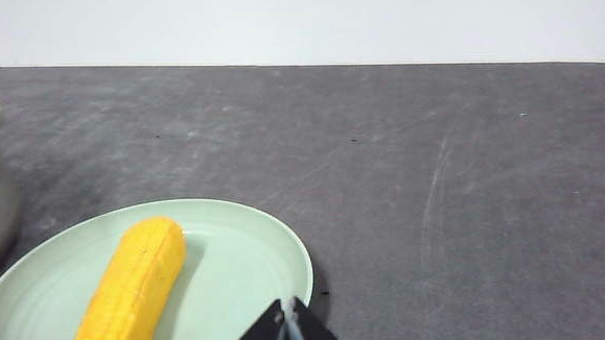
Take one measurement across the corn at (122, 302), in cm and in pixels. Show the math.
Actual size ≈ 3.9 cm
Edges: (95, 291), (159, 317)
Size in the image = √((159 - 95)² + (317 - 291)²) = 69 px
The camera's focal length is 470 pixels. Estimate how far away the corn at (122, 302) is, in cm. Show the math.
Distance from the camera = focal length × actual size / size in the image = 470 × 3.9 / 69 = 26.6 cm
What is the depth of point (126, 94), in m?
0.69
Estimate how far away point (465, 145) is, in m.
0.49
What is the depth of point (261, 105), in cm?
62.3
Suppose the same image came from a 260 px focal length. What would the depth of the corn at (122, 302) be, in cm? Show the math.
Distance from the camera = focal length × actual size / size in the image = 260 × 3.9 / 69 = 14.7 cm
